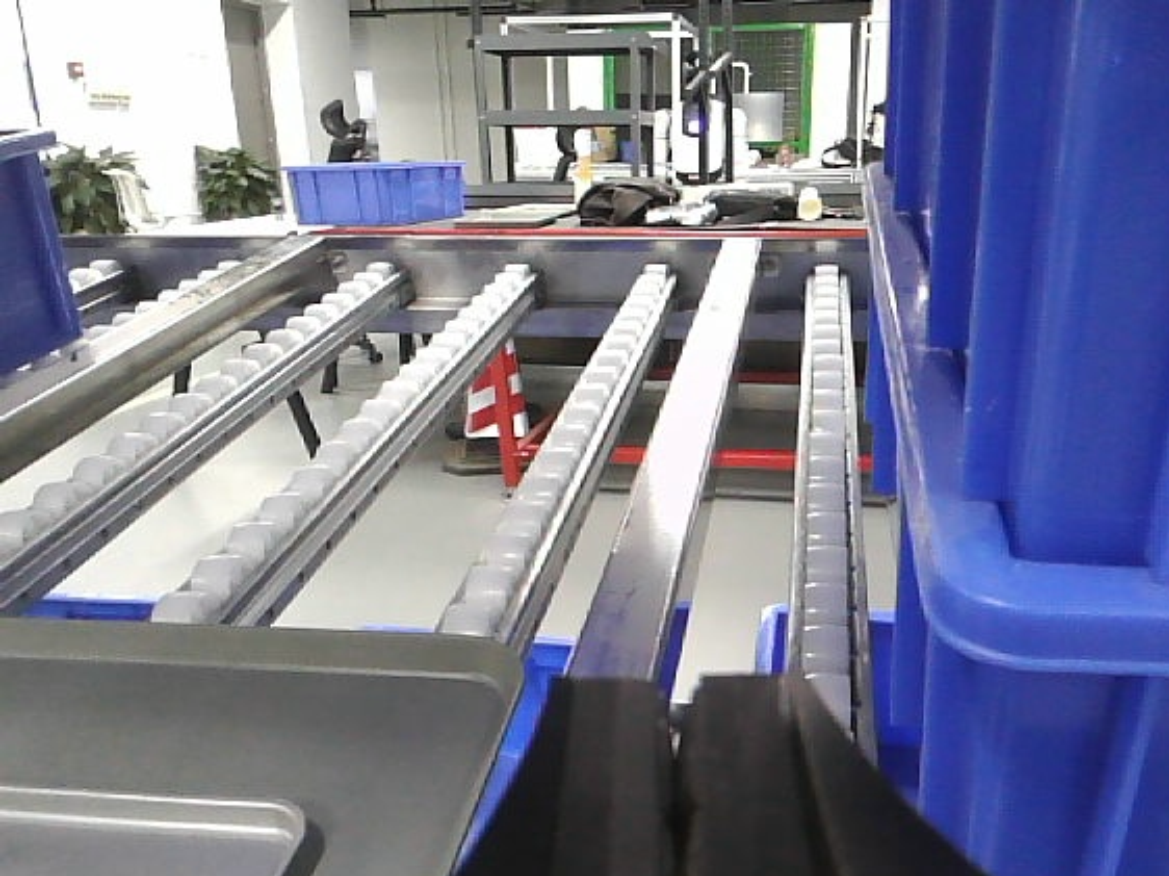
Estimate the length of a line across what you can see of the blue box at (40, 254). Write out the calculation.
Real size ~ 18.7 cm
Endpoints: (40, 132), (40, 356)
Size in the image = 356 - 132 = 224 px
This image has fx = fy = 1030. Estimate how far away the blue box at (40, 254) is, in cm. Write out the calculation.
Distance from the camera = focal length * real size / size in the image = 1030 * 18.7 / 224 = 86.0 cm
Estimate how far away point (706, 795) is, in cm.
9.1
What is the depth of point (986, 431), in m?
0.237
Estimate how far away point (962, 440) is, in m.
0.271
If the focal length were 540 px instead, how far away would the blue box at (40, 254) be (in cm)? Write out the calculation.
Distance from the camera = focal length * real size / size in the image = 540 * 18.7 / 224 = 45.1 cm
